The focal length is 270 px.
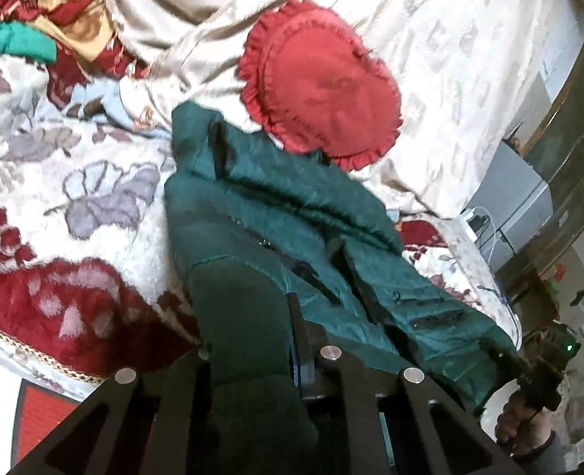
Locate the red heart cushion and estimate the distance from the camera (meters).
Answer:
(319, 85), 0.503 meters

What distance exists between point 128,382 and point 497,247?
62.36 inches

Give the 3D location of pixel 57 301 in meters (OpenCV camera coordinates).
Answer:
(-0.191, 0.054, 0.158)

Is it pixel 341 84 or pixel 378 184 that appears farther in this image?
pixel 378 184

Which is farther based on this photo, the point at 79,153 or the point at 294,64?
the point at 294,64

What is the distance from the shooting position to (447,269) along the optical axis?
66.2 cm

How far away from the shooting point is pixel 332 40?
453 millimetres

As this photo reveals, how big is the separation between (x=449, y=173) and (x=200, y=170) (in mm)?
892

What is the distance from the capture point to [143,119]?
1.115 ft

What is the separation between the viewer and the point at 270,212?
13.20 inches

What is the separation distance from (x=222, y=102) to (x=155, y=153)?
245mm

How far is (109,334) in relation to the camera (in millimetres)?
172

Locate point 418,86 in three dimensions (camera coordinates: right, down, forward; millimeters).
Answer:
(414, -477, 705)

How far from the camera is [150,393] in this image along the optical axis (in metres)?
0.065

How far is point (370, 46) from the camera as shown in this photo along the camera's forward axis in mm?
574

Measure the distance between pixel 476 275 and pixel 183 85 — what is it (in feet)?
3.014

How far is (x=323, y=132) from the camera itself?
0.577m

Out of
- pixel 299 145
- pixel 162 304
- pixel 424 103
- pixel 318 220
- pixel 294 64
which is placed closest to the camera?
pixel 162 304
